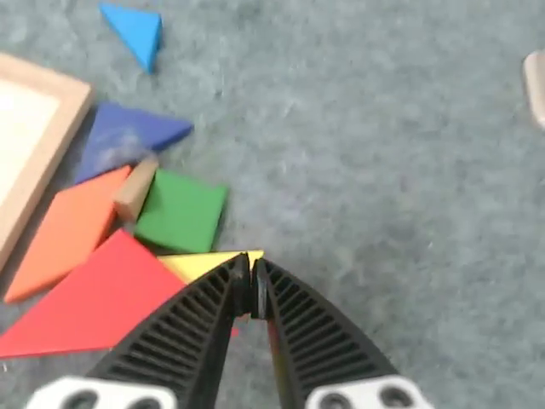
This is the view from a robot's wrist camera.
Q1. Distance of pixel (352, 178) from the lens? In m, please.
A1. 0.221m

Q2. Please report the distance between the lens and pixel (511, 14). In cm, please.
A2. 31.3cm

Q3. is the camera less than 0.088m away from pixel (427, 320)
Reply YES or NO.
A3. NO

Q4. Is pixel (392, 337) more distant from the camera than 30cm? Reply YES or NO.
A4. NO

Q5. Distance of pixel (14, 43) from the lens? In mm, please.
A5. 204mm

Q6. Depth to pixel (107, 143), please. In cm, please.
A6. 18.5cm

